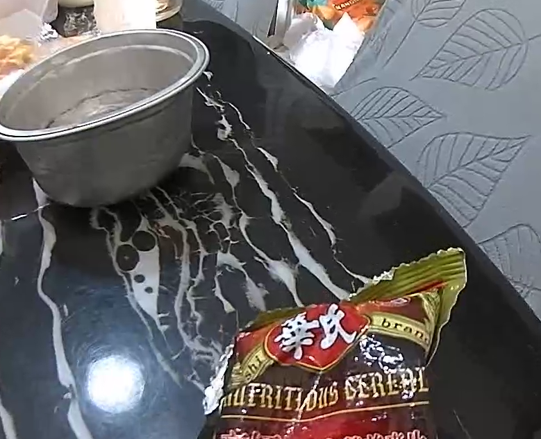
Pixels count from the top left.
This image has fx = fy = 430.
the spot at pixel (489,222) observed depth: 37.5 cm.
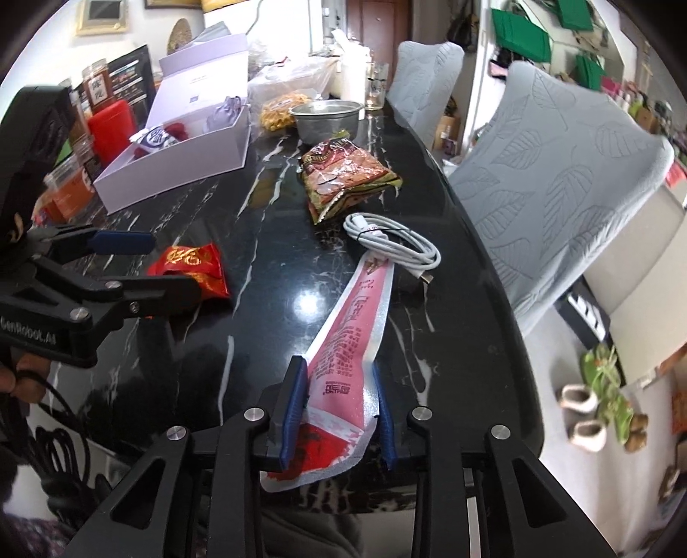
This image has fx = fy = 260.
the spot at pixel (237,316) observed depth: 16.0 cm.
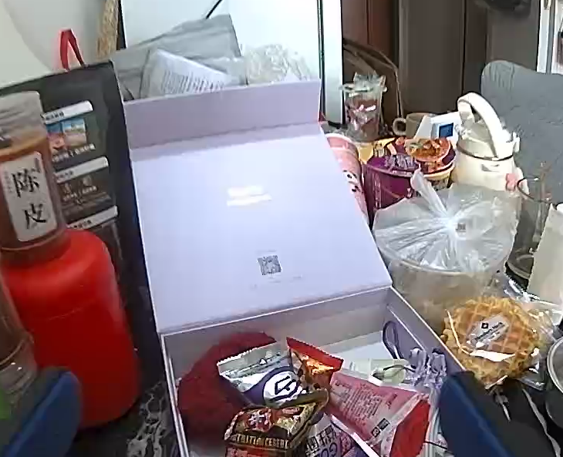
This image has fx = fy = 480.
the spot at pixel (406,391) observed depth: 34.2 cm.
